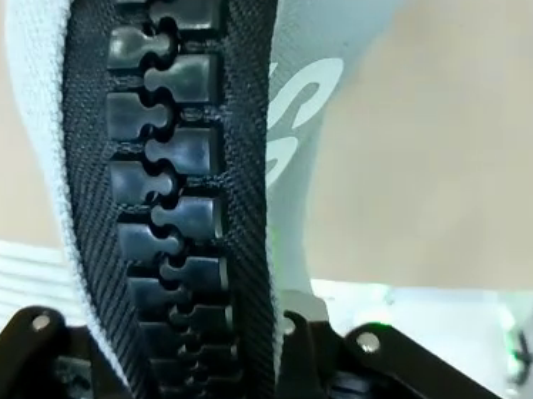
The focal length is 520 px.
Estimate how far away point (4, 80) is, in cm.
28.7
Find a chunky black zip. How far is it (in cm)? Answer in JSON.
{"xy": [183, 163], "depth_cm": 6.4}
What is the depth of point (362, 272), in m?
0.322
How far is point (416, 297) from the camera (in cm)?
46.6
